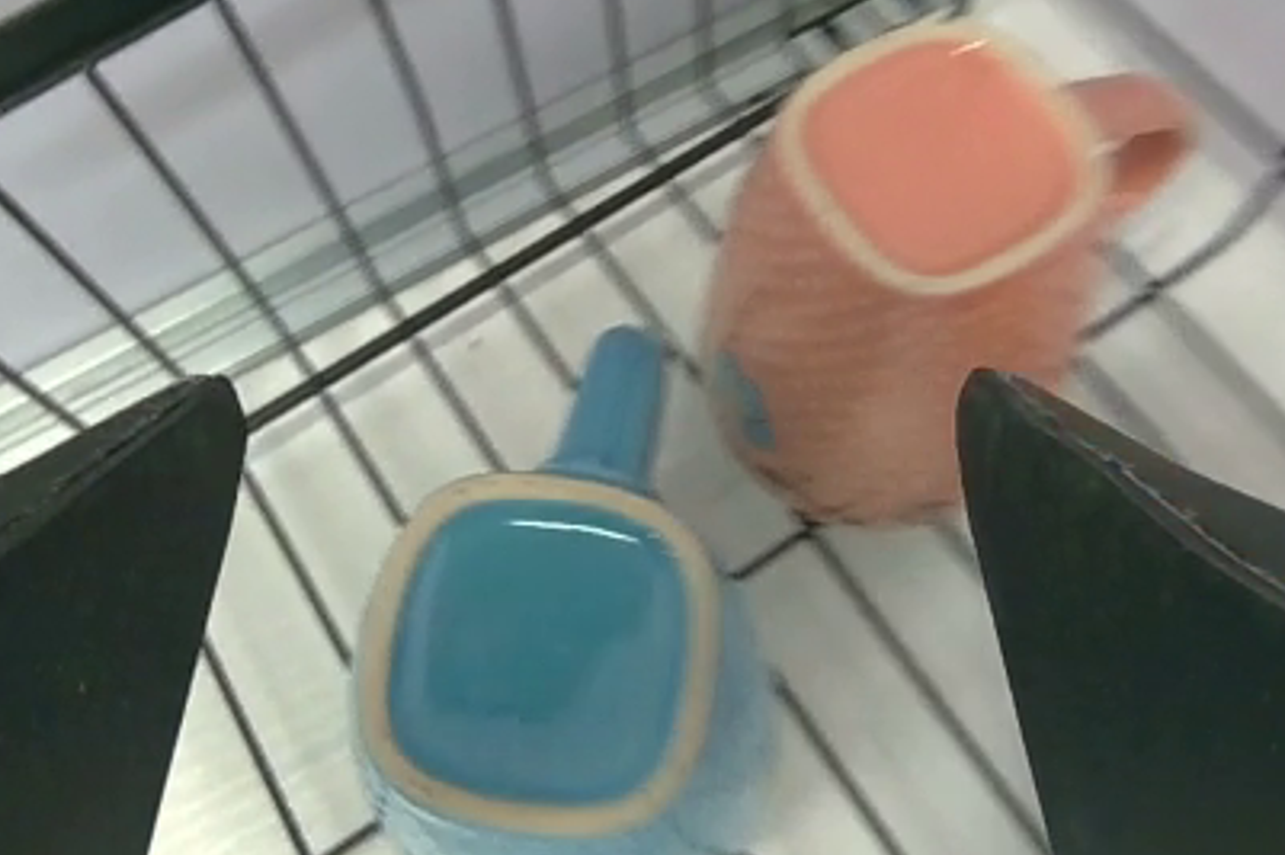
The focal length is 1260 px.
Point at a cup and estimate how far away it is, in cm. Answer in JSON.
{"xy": [565, 715], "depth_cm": 17.7}
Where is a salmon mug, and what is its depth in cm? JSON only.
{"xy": [930, 196], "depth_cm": 21.0}
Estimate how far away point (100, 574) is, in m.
0.11
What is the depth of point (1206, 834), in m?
0.09
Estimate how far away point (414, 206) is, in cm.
33.4
